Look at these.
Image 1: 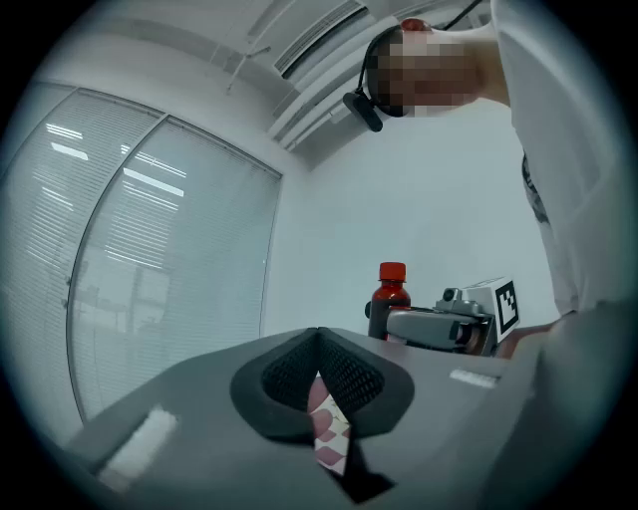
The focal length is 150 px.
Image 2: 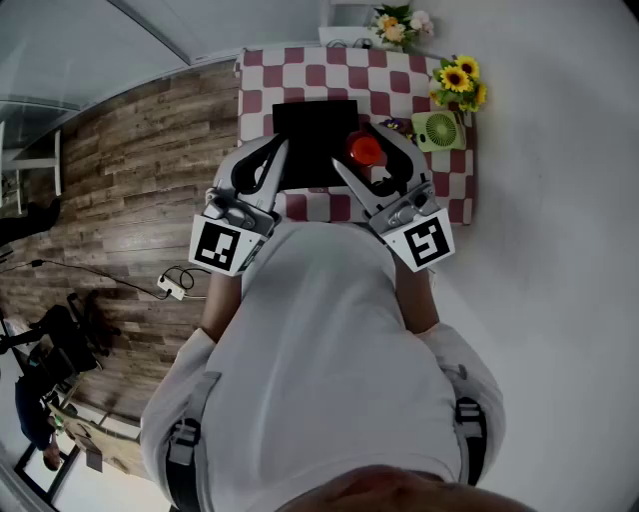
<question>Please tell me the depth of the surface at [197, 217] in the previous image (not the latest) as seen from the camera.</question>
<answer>0.790 m</answer>
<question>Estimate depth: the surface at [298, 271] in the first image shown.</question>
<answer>1.294 m</answer>
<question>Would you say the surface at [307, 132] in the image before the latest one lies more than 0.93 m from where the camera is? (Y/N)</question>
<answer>Y</answer>
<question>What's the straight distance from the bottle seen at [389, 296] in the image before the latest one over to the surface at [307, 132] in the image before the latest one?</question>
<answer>1.831 m</answer>
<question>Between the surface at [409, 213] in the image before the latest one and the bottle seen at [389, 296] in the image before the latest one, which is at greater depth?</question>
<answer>the surface at [409, 213] in the image before the latest one</answer>
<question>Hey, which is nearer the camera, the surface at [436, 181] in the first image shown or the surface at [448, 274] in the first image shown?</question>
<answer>the surface at [448, 274] in the first image shown</answer>
